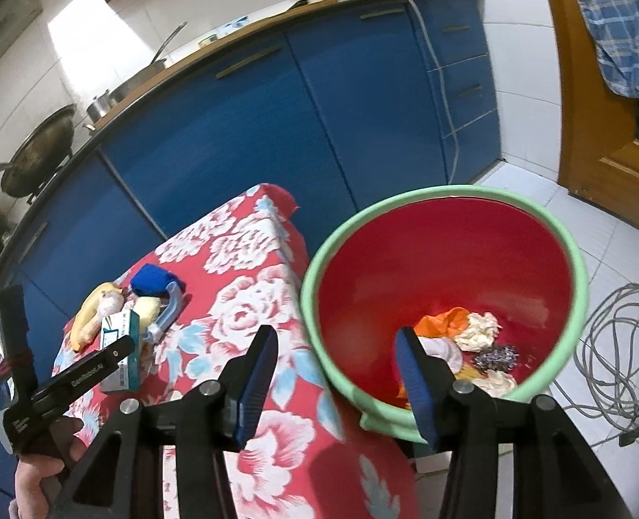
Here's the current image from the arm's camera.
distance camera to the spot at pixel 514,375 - 29.9 cm
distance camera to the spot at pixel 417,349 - 9.5 cm
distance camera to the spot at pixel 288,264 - 29.4 cm
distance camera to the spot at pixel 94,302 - 38.3 cm
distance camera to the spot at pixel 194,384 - 21.7 cm
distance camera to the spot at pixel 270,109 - 57.5 cm
